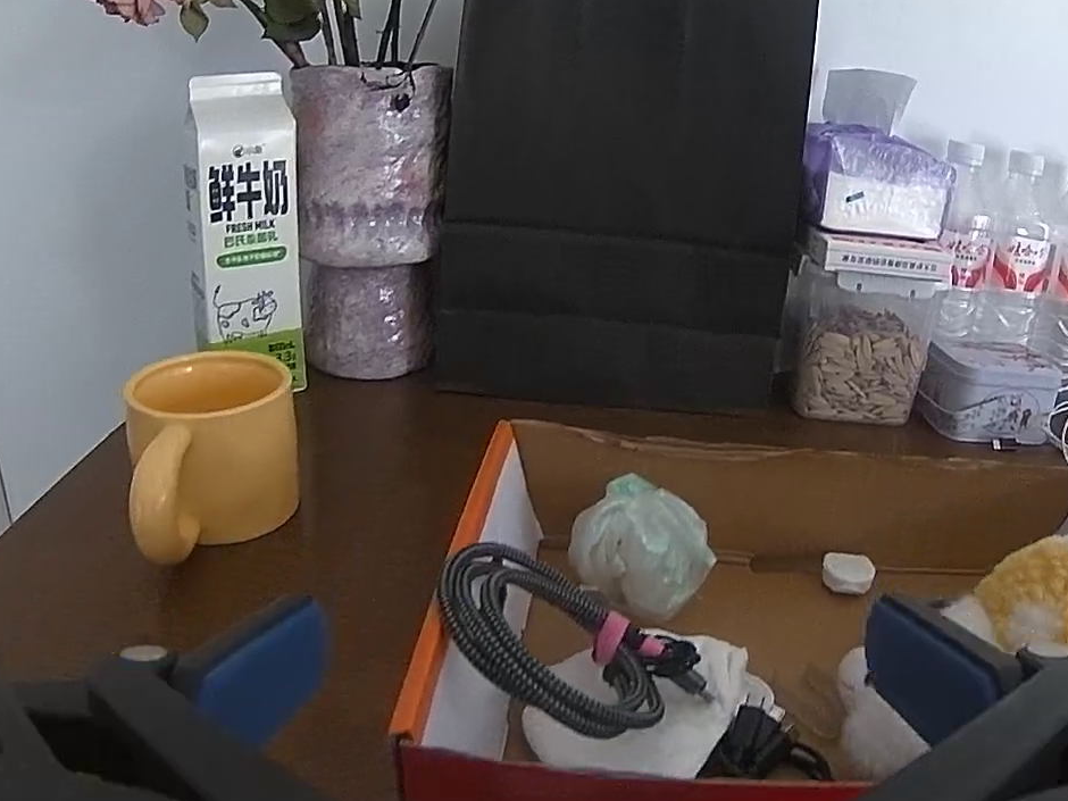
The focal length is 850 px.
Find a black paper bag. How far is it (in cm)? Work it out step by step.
Location: (625, 108)
Edge pixels: (452, 108), (802, 144)
Span in the image = sqrt((802 - 452)^2 + (144 - 108)^2) = 352 px
Actual span ≈ 24.9 cm
Depth = focal length * actual span / span in the image = 850 * 24.9 / 352 = 60.1 cm
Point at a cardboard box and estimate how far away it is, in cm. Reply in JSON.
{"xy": [934, 524], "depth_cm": 43.1}
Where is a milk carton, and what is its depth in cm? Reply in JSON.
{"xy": [240, 124], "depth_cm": 52.3}
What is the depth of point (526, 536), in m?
0.414
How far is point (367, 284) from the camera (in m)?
0.624
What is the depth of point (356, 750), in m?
0.296
